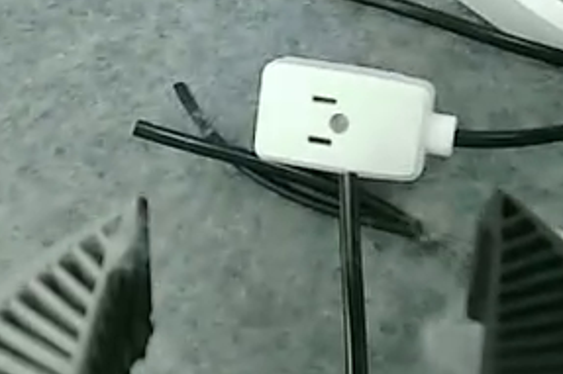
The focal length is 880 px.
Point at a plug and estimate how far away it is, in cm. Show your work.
Pixel: (328, 116)
Opposite edges: (258, 105), (454, 135)
Apparent span = sqrt((454 - 258)**2 + (135 - 105)**2) = 198 px
Physical span ~ 5.6 cm
Depth = focal length * physical span / apparent span = 880 * 5.6 / 198 = 24.9 cm
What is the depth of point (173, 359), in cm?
24.1
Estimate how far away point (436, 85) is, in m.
0.284
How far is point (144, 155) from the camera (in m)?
0.282
